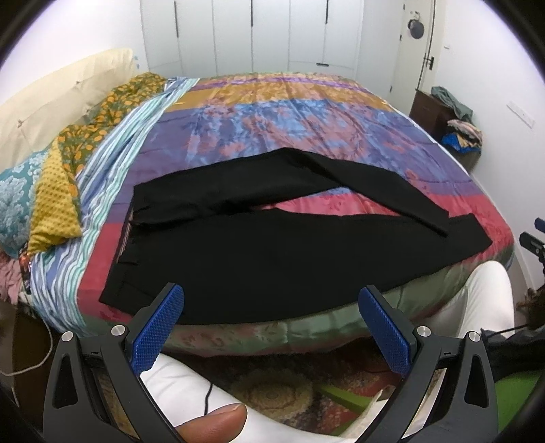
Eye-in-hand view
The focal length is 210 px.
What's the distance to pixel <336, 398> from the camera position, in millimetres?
362 millimetres.
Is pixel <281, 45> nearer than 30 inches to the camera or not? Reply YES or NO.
NO.
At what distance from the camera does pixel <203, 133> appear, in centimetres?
65.7 centimetres.
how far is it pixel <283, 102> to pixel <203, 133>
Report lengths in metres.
0.443 metres.
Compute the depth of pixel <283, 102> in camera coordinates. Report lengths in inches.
34.2 inches.
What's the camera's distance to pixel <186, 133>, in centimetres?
66.0 centimetres.
